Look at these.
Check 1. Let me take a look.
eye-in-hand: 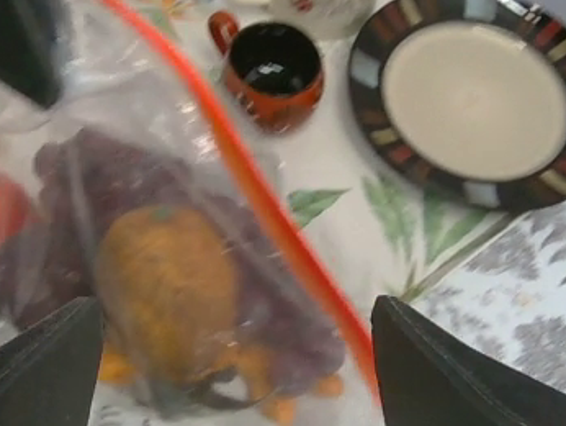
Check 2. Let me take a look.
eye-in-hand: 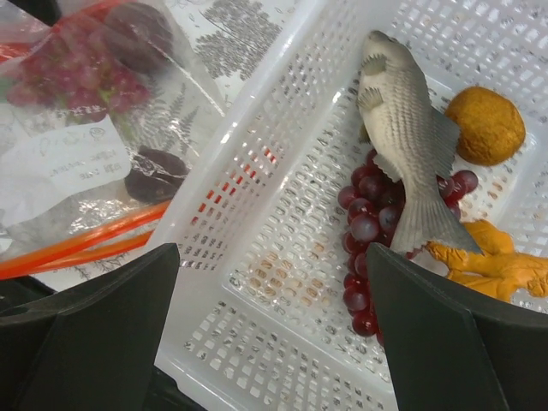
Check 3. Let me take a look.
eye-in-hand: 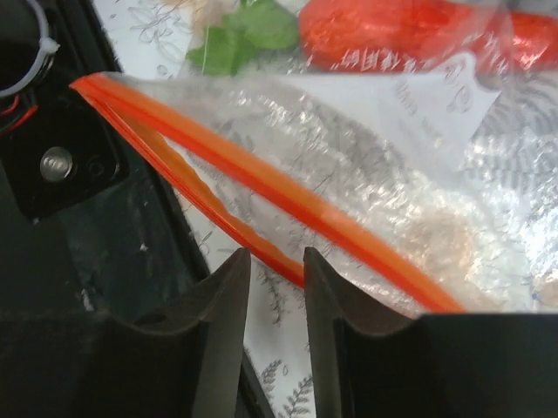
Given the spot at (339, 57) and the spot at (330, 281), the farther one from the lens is the spot at (339, 57).
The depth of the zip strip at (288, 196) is 6.4 inches.
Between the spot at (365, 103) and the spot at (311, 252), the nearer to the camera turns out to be the spot at (311, 252).
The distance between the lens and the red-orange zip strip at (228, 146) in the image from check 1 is 7.8 inches.
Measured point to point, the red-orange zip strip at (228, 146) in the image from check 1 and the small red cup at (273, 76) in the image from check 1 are 13.5 inches apart.
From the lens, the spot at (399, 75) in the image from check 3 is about 7.1 inches away.
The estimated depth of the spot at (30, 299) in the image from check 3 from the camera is 8.0 inches.
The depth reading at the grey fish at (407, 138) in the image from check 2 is 9.6 inches.
